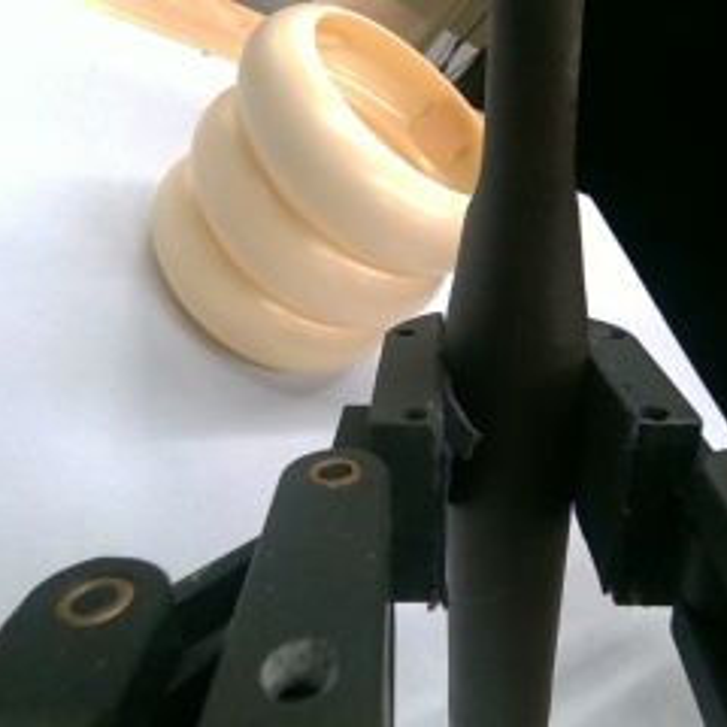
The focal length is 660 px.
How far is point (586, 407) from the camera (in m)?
0.092
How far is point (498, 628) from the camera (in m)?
0.097
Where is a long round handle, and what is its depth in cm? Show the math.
Location: (519, 274)
Endpoints: (446, 363), (583, 363)
Size in the image = 583 - 446 = 137 px
Physical size: about 1.9 cm
Depth = focal length * physical size / size in the image = 660 * 1.9 / 137 = 9.2 cm
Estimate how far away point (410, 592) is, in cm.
8.2
